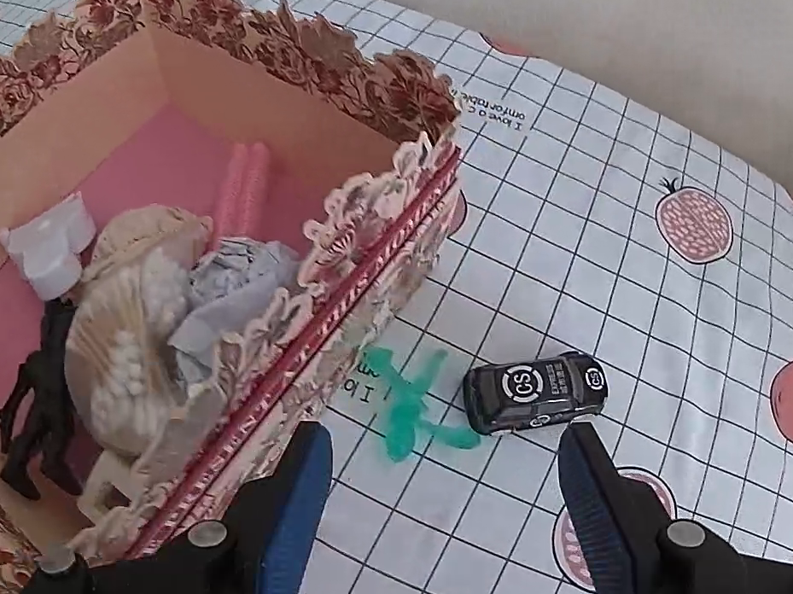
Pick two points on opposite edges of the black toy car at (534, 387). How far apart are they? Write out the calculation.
True size ~ 3.1 cm
Edge pixels: (530, 361), (540, 426)
Apparent size = sqrt((540 - 530)**2 + (426 - 361)**2) = 66 px
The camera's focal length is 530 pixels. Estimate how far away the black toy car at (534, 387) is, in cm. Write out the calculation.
Distance = focal length * true size / apparent size = 530 * 3.1 / 66 = 24.9 cm
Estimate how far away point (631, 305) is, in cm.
29.5
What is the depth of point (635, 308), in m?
0.294
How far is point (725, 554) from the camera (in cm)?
6.7
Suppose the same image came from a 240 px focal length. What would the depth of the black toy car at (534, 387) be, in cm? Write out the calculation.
Distance = focal length * true size / apparent size = 240 * 3.1 / 66 = 11.3 cm
